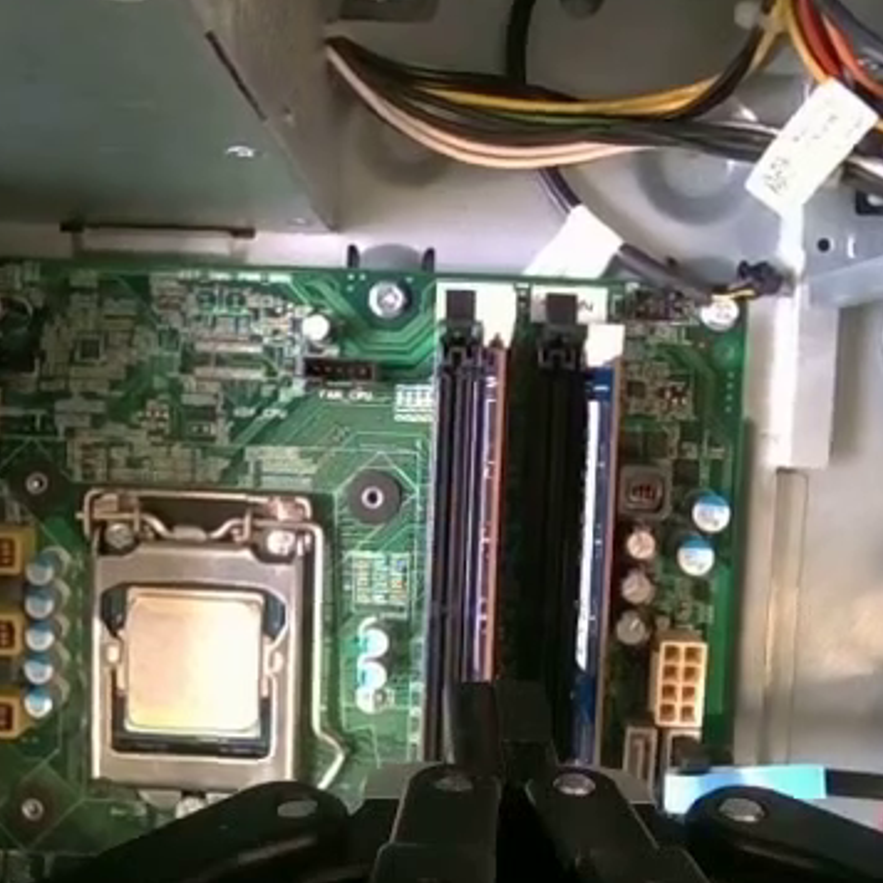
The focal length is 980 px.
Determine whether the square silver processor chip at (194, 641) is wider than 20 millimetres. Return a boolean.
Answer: true
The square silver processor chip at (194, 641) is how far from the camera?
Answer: roughly 214 millimetres
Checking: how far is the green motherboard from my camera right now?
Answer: roughly 217 millimetres
